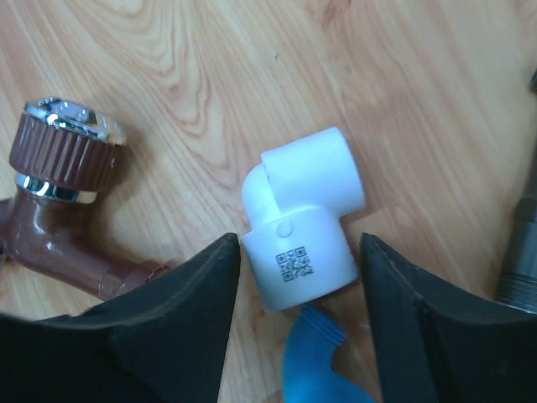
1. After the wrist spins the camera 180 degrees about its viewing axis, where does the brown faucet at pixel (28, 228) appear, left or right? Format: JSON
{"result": "right"}
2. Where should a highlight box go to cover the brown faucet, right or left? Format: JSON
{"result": "left"}
